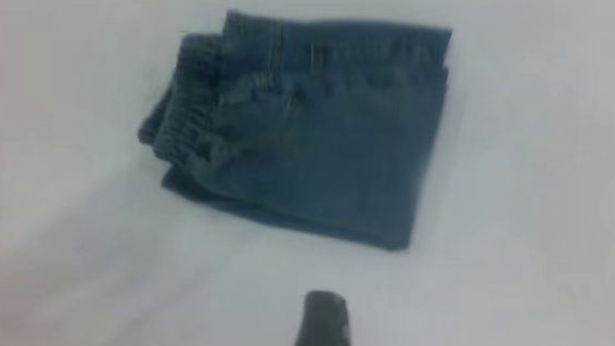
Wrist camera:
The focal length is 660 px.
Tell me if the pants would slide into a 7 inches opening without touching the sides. no
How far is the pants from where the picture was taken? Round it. 25 inches
